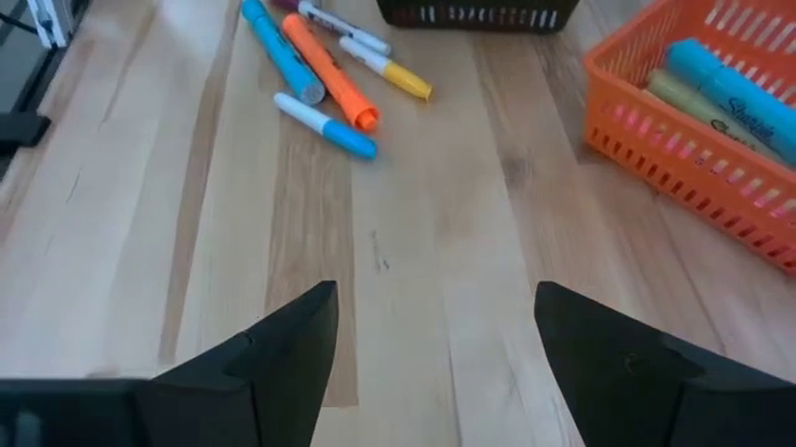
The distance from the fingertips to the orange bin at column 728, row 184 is 15.6 centimeters.
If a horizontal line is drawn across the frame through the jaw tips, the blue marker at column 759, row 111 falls above it.
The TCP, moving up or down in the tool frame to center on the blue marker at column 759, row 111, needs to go 3.9 centimeters up.
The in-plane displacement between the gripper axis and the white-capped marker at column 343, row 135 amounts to 4.4 centimeters to the left and 2.1 centimeters up.
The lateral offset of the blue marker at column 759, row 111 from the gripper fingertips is 16.5 centimeters to the right.
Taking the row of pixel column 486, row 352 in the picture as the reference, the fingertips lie above it.
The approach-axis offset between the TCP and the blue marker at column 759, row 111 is 10.8 centimeters.
